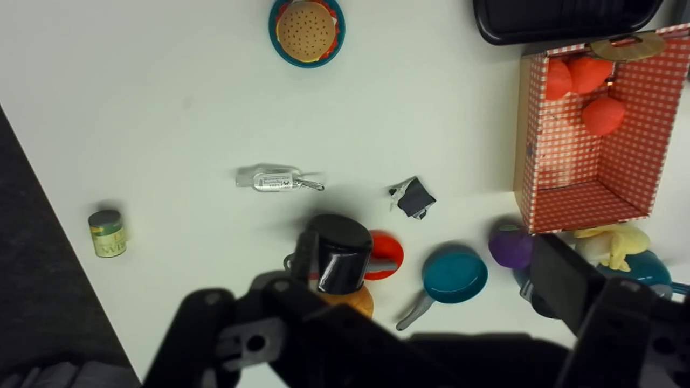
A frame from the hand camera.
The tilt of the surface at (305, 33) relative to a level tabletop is 4 degrees.
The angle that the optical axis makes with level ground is 61 degrees.
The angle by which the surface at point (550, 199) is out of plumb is 10 degrees.
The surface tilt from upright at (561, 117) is 89 degrees.
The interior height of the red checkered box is 3.8 inches.
